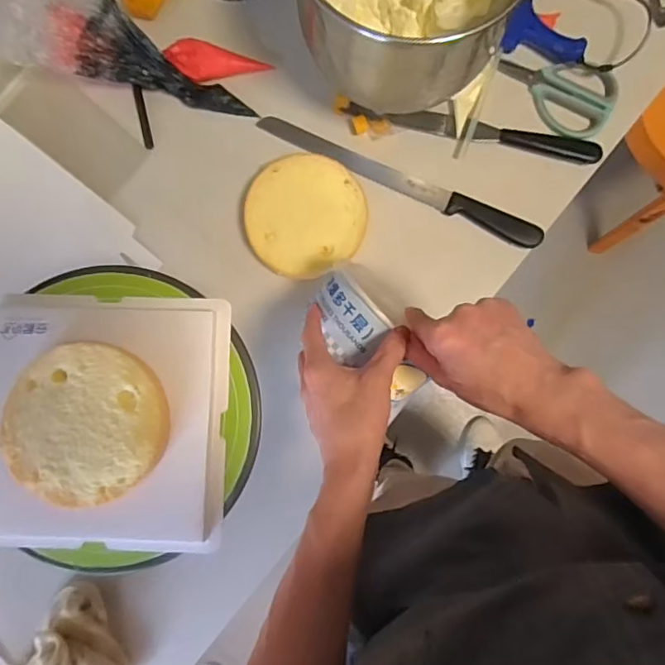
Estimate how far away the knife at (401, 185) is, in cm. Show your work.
Edges: (258, 121), (541, 242)
Actual size across the view: about 37.4 cm
Size in pixels = sqrt((541 - 258)^2 + (242 - 121)^2) = 308 px
Focal length: about 540 px
Distance = focal length * actual size / size in pixels = 540 * 37.4 / 308 = 65.6 cm
